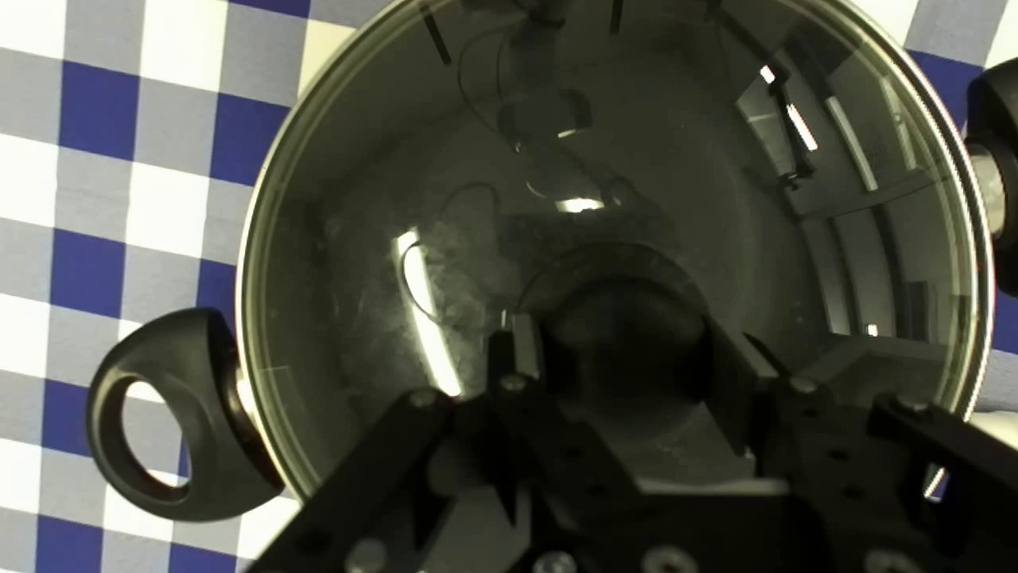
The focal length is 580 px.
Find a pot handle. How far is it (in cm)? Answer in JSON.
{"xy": [175, 355], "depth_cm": 20.8}
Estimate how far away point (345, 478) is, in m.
0.096
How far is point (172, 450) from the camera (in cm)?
33.9
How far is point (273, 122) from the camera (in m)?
0.296
